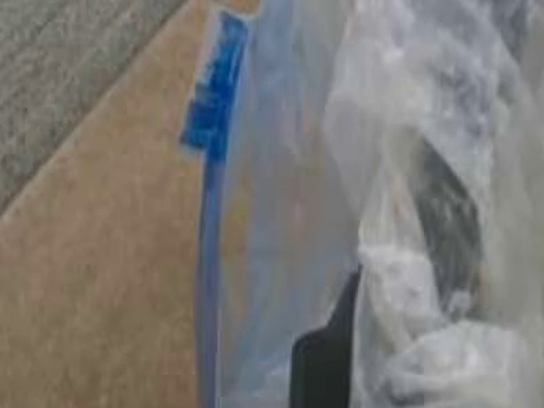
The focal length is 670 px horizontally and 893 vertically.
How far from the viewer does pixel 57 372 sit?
464mm

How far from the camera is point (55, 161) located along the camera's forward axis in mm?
568

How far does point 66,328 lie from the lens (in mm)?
483

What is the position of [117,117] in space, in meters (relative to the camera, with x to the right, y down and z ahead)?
(-0.131, -0.054, 0.598)

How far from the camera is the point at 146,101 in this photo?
2.005 ft

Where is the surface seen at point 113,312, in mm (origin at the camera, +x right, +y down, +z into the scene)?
(-114, 59, 492)

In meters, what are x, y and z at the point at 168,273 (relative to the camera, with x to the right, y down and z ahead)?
(-0.077, 0.040, 0.512)

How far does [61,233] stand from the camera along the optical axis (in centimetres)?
52.8

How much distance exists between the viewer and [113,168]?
0.566 m

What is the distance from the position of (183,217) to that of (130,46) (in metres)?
0.171

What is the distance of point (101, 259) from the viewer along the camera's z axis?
1.692 ft

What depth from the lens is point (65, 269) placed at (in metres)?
0.510

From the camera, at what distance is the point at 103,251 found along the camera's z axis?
52.1 cm
